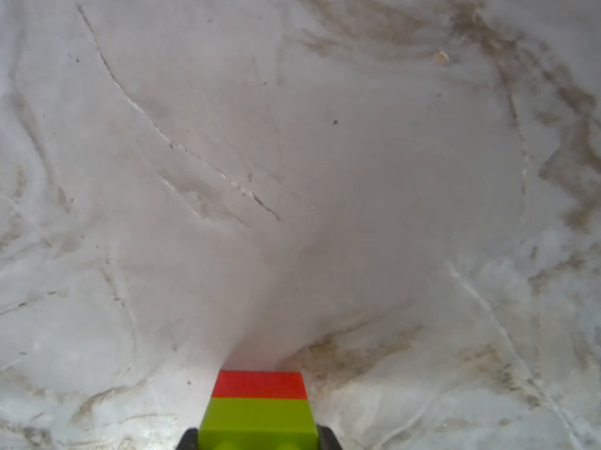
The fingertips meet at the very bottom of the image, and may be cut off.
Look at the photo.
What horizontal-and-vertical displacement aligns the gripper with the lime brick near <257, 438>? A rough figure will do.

1 millimetre to the left / 13 millimetres up.

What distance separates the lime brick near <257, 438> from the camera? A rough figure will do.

About 83 millimetres.

